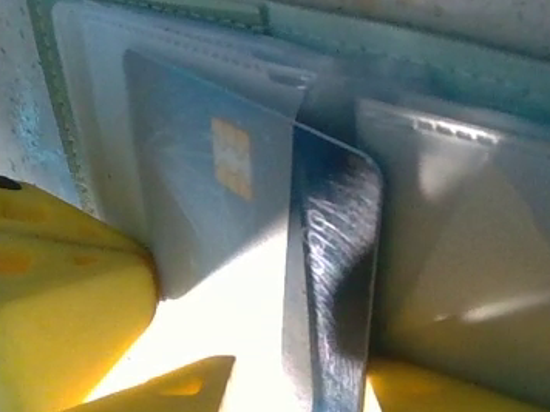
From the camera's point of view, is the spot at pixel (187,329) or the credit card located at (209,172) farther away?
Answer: The spot at pixel (187,329).
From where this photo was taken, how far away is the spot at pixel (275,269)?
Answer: Roughly 9.3 cm.
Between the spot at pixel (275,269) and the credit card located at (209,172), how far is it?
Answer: Roughly 1.9 cm.
